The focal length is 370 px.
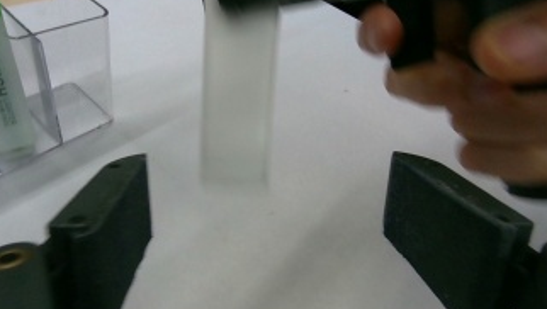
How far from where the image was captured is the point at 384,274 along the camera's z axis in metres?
0.238

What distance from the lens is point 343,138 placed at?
0.320m

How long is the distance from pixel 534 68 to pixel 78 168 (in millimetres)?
237

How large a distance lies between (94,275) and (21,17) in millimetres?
226

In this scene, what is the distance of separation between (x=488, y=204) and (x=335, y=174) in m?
0.207

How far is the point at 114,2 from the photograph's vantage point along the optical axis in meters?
0.379

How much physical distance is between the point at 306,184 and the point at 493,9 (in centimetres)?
16.9

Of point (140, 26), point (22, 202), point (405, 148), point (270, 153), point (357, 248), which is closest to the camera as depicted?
point (22, 202)

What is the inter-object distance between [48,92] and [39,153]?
4.7cm

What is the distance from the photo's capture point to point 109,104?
251mm

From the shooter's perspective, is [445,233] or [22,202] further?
[22,202]

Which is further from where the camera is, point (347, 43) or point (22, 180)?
point (347, 43)

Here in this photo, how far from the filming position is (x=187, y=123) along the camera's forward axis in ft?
0.931

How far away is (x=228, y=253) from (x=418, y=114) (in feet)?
0.820

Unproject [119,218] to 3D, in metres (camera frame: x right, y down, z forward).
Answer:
(-0.033, 0.014, 0.077)

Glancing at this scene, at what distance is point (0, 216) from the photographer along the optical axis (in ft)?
0.639

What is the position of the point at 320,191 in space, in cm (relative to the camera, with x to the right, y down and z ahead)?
(3.3, 2.6, 27.2)

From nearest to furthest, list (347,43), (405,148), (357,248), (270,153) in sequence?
(357,248) < (270,153) < (405,148) < (347,43)

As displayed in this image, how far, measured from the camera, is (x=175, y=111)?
290 mm

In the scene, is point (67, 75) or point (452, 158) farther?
point (452, 158)

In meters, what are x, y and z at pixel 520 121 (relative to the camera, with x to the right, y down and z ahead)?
(0.087, -0.012, 0.138)

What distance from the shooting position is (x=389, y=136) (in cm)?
33.8

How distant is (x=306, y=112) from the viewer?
1.084ft
